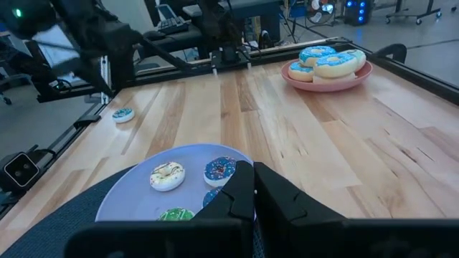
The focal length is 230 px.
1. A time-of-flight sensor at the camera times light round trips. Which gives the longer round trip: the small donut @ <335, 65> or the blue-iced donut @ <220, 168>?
The small donut.
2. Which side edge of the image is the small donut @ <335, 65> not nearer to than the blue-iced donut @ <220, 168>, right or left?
Left.
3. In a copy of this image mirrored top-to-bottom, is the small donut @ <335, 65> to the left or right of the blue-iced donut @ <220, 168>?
Right.
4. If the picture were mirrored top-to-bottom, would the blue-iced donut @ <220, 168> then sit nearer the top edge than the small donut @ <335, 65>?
Yes.
